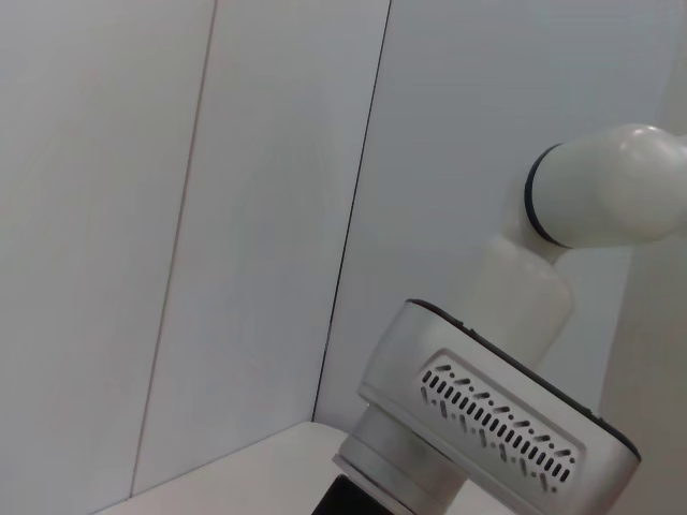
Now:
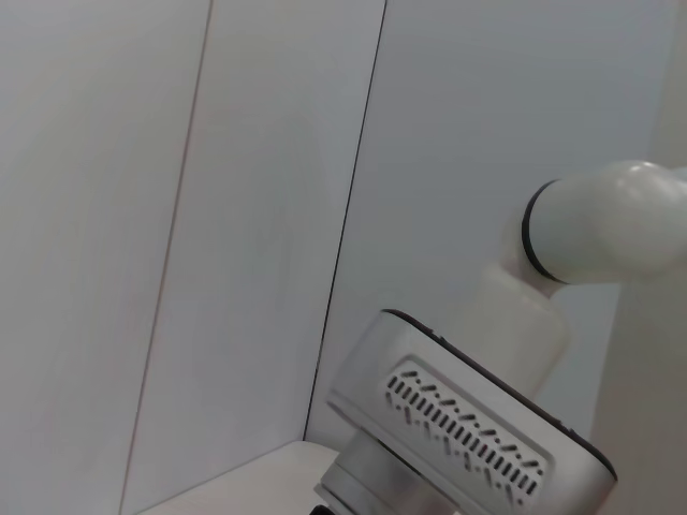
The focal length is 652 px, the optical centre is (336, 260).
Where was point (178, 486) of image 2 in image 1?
[190, 463]
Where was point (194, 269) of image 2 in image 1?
[204, 250]
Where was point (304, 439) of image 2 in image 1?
[313, 420]
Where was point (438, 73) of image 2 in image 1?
[445, 54]
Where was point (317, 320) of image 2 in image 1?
[325, 302]
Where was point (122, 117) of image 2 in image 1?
[132, 98]
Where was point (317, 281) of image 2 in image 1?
[325, 264]
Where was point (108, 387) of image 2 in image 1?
[121, 365]
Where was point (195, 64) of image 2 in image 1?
[203, 46]
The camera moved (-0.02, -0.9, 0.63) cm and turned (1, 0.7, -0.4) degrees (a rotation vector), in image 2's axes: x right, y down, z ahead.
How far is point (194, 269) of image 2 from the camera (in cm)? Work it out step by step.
In image 1: (204, 250)
Lens distortion: small
With the camera's turn undone = (204, 250) rotated by (-1, -0.7, 0.4) degrees = (196, 260)
Parallax in y = 260 - 269 = -9 px, too small to triangulate
Estimated depth: about 65.2 cm
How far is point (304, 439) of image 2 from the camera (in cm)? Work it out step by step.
In image 1: (313, 420)
Lens distortion: small
With the camera's turn undone = (313, 420) rotated by (-1, -0.7, 0.4) degrees = (304, 432)
Parallax in y = 432 - 439 = -7 px, too small to triangulate
Estimated depth: about 98.7 cm
